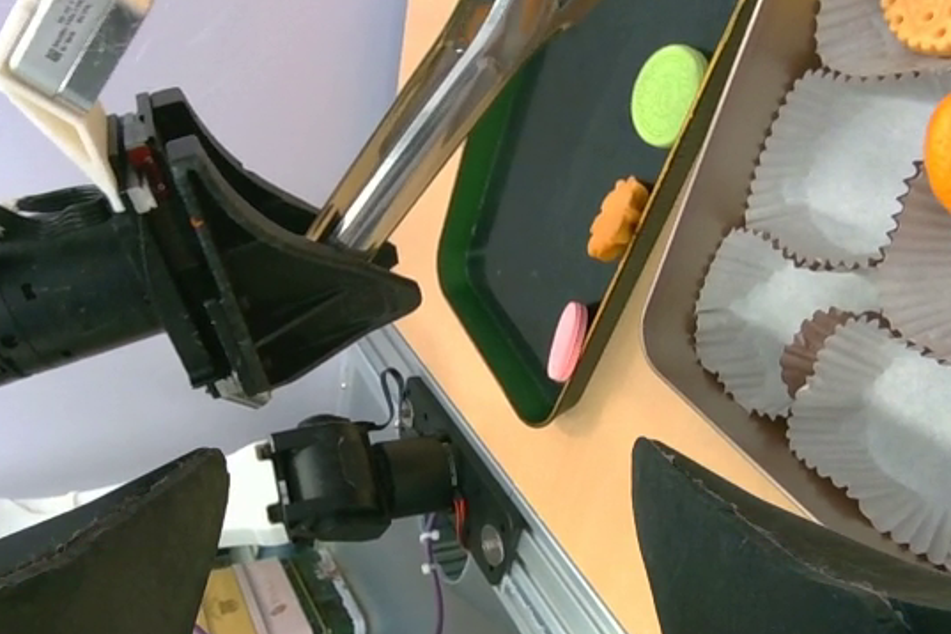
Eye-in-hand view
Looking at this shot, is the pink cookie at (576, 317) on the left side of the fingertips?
No

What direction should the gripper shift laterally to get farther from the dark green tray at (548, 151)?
Left

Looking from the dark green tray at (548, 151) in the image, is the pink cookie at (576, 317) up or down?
Down

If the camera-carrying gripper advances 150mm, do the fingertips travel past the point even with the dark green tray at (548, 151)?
No

